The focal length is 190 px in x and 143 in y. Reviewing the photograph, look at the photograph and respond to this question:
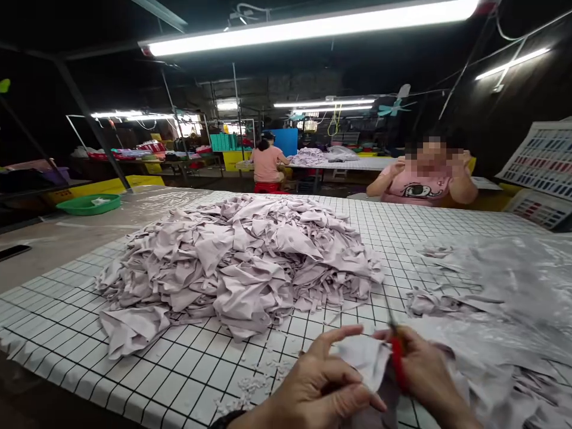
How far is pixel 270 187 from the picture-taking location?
2.403 metres

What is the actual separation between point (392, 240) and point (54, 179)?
284.9 centimetres

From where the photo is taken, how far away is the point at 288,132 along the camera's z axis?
2.897 metres

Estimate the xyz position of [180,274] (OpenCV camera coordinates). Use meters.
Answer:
(-0.272, 0.205, 0.461)

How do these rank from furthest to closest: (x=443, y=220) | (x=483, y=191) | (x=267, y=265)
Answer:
(x=483, y=191), (x=443, y=220), (x=267, y=265)

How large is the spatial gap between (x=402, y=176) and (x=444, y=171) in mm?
201

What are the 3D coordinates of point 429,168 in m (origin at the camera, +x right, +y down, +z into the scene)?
(0.796, -0.342, 1.117)

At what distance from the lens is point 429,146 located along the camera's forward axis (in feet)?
3.622

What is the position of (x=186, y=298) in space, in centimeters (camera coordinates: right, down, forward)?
(-24.9, 27.9, 44.9)

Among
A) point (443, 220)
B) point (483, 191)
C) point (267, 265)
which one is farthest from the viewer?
point (483, 191)

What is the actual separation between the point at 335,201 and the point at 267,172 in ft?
4.194

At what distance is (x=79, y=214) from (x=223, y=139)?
4781 mm

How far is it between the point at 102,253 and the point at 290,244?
2.560 feet

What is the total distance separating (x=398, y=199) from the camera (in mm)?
1293

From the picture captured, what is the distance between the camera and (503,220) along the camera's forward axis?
40.97 inches

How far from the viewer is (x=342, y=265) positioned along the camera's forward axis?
54.0 centimetres

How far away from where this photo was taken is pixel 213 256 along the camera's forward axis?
47.9 centimetres

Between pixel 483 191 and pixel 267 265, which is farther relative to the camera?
pixel 483 191

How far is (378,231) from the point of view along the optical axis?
36.07 inches

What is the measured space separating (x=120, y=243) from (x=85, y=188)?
162.1cm

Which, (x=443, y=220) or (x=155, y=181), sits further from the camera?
(x=155, y=181)

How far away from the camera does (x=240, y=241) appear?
526mm
